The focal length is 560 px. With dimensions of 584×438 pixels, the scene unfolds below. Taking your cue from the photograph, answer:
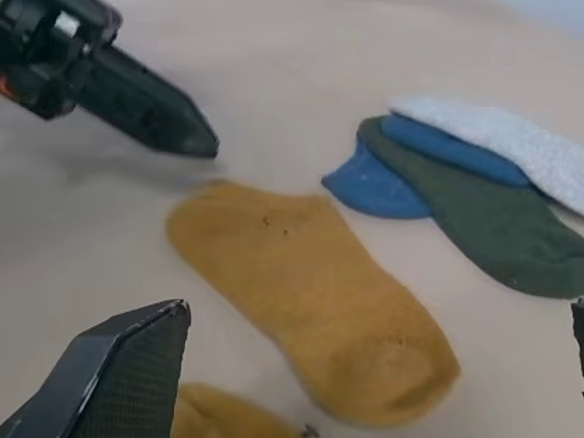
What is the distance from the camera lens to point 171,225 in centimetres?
29.1

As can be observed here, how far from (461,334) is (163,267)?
5.86 inches

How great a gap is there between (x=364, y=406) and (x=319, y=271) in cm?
7.8

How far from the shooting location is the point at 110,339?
2.99 inches

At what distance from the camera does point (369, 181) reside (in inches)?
13.40

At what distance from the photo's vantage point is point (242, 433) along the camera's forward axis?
7.85 inches

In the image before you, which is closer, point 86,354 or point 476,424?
point 86,354

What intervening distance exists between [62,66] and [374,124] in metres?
0.197

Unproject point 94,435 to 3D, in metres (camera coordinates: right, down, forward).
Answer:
(-0.023, 0.026, 0.065)

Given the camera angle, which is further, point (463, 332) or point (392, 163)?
point (392, 163)

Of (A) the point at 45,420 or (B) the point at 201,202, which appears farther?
(B) the point at 201,202

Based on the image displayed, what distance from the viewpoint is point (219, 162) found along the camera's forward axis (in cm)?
34.2

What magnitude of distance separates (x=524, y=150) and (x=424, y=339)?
168 mm

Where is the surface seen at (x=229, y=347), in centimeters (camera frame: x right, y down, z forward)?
(-2.7, 5.6, 23.9)

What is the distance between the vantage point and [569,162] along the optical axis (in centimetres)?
36.0

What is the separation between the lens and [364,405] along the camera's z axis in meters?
0.223

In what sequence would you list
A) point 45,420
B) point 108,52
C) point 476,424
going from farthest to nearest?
point 108,52
point 476,424
point 45,420

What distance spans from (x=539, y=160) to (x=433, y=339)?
0.167 metres

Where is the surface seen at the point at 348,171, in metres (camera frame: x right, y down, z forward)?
(0.036, -0.029, 0.347)

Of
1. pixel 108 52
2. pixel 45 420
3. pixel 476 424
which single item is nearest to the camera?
pixel 45 420

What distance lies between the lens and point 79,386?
0.067m

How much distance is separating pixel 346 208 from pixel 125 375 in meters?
0.261

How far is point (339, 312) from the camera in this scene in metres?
0.260
